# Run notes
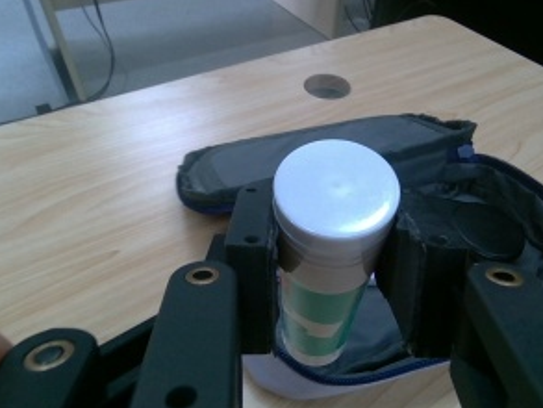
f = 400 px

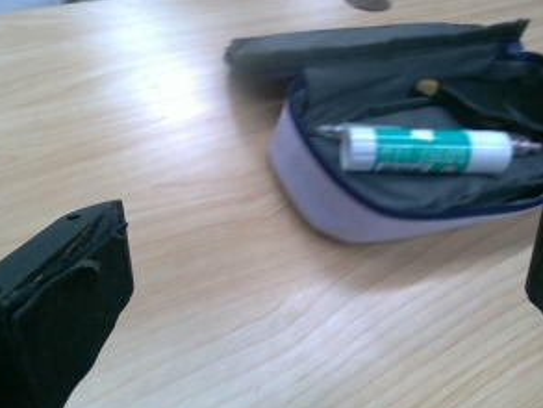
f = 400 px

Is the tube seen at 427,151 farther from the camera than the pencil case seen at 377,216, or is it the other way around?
tube

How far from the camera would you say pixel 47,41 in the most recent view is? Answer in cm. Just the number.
32.5

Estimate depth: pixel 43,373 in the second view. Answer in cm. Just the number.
6.3

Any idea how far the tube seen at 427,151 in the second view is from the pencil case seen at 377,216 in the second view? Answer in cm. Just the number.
6.6

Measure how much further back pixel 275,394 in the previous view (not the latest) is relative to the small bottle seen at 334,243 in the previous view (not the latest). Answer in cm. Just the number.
12.7

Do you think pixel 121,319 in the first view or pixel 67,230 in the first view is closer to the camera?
pixel 121,319 in the first view

